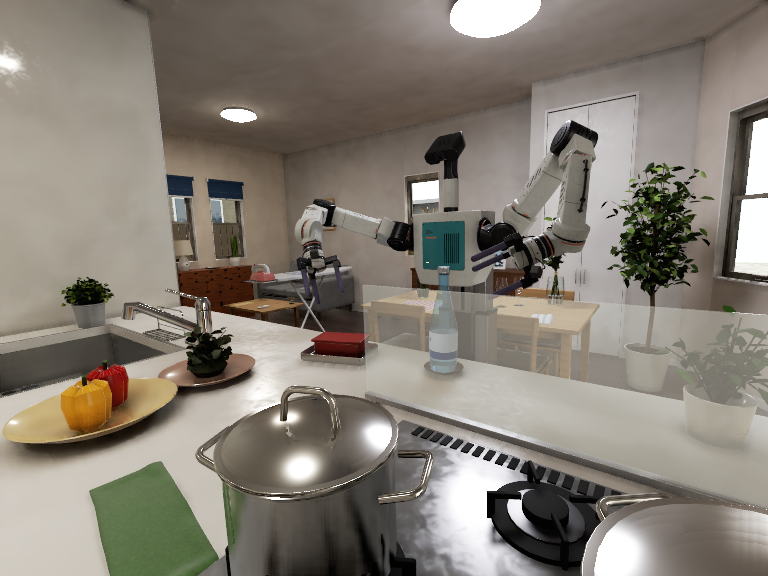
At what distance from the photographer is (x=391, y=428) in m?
0.379

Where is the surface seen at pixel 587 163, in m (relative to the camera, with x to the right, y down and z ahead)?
(0.565, -0.346, 1.025)

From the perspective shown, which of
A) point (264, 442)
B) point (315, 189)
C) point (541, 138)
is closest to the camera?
point (264, 442)

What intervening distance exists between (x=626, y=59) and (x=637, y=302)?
212.5cm

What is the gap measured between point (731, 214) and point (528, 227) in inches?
99.92

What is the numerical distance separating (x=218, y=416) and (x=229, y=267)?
200.79 inches

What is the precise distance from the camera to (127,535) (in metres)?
0.483

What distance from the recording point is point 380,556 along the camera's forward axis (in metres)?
0.341

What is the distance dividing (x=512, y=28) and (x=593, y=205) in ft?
5.844

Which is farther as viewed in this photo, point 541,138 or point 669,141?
point 541,138

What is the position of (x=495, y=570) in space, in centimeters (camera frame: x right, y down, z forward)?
(12.4, 31.5, 41.2)

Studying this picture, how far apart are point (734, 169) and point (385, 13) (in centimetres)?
273.8

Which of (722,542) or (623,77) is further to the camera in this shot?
(623,77)

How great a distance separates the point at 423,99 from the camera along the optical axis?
4008 millimetres

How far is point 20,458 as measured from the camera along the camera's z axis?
66.7 cm

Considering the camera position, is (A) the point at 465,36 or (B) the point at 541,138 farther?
(B) the point at 541,138

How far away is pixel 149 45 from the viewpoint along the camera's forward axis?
6.324ft

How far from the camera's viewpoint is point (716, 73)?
2.785m

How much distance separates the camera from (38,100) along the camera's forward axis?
160.2 centimetres

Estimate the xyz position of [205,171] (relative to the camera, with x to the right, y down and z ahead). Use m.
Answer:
(-2.639, -1.722, 5.457)

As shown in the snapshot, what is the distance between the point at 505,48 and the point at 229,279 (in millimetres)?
4479

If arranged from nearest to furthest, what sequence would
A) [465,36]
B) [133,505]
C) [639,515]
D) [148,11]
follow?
[639,515]
[133,505]
[148,11]
[465,36]

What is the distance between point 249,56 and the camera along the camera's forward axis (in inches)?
115.87
